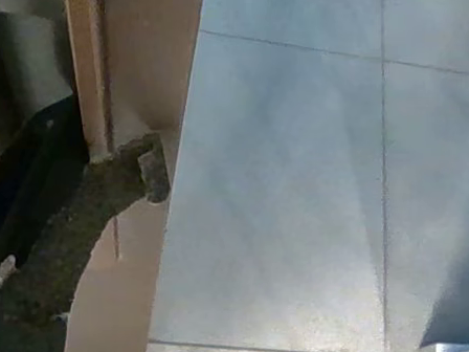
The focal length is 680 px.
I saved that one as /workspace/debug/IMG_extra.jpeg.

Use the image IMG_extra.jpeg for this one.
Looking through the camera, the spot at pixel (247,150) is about 141 centimeters away.
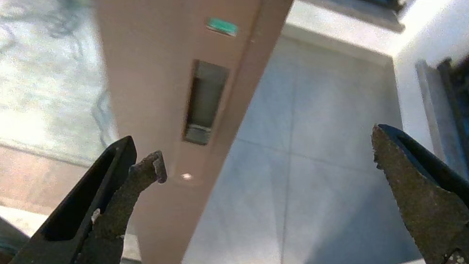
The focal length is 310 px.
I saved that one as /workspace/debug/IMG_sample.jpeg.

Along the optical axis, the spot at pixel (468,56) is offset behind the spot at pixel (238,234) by 47 centimeters.
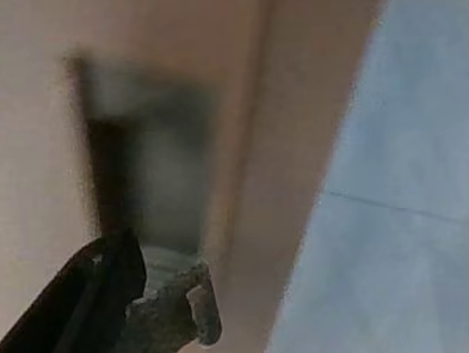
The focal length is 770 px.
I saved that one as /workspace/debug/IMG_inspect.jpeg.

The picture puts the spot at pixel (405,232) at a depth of 151 centimeters.
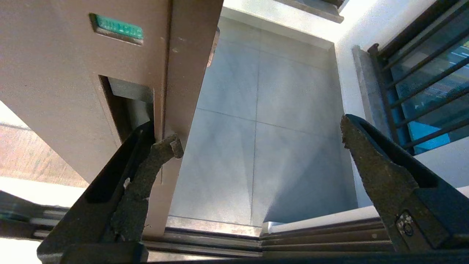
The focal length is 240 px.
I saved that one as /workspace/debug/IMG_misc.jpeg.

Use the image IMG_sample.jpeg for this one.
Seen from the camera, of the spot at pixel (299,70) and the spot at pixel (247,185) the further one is the spot at pixel (299,70).
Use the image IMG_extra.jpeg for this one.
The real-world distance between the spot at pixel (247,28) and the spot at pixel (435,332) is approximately 77 centimeters.
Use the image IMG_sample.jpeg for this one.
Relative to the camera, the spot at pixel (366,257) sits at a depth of 145 centimeters.
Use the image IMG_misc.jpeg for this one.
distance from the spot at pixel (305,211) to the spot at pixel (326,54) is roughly 150 centimeters
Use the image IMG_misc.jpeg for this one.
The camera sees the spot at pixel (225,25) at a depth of 189 centimeters.
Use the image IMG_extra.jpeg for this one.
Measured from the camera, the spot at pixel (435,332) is 135 centimeters away.
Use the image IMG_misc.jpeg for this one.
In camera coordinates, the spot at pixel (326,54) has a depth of 218 centimeters.
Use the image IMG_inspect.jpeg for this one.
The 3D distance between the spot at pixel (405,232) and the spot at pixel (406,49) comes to 48 centimeters.
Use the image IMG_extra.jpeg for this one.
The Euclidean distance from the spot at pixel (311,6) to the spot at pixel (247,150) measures 41 centimeters.
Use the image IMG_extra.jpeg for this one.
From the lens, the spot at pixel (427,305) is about 137 centimeters away.
